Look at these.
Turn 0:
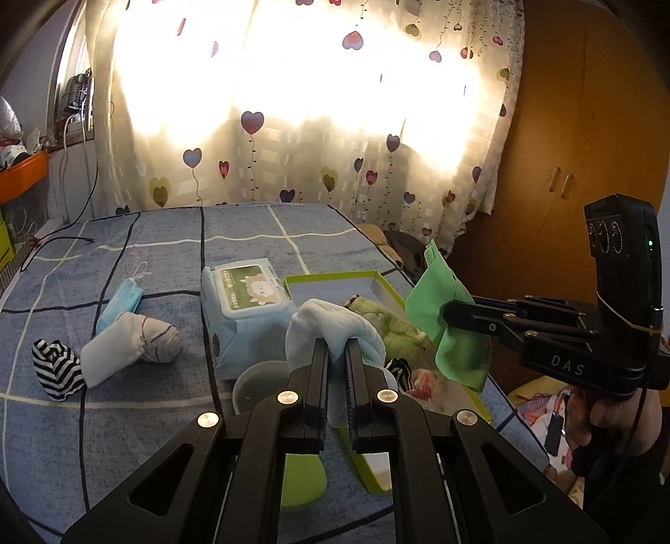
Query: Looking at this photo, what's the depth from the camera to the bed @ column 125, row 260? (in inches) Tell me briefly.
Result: It's about 13.2 inches away.
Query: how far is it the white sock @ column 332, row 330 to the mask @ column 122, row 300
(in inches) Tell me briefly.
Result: I'd say 11.3 inches.
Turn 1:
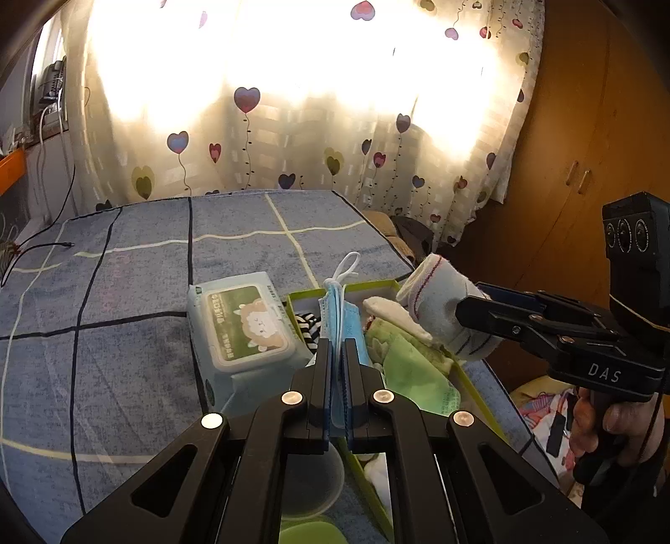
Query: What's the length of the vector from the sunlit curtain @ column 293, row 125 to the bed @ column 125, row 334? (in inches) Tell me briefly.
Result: Roughly 20.8 inches.
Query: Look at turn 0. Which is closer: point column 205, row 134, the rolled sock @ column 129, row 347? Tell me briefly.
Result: The rolled sock @ column 129, row 347.
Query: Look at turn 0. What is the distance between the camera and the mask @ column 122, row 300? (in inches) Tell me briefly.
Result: 9.3 inches or so.
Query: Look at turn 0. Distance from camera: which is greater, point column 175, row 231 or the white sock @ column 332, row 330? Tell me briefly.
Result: point column 175, row 231
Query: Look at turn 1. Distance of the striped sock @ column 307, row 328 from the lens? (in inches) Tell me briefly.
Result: Roughly 9.9 inches from the viewpoint.
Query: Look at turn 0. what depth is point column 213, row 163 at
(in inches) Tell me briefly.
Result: 21.0 inches from the camera.
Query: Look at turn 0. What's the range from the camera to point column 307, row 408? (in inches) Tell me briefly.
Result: 2.9 inches or so.
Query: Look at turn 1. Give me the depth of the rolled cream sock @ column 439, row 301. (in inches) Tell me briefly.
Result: About 5.8 inches.
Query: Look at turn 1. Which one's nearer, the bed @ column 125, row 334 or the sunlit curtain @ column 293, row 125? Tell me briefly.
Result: The closer one is the bed.
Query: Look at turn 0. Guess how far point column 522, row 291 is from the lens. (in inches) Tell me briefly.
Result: 31.3 inches, roughly.
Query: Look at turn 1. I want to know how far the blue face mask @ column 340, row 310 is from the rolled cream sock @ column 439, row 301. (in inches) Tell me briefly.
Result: Roughly 2.4 inches in a straight line.
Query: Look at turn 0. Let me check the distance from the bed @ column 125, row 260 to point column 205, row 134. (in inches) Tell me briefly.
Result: Somewhere around 13.9 inches.
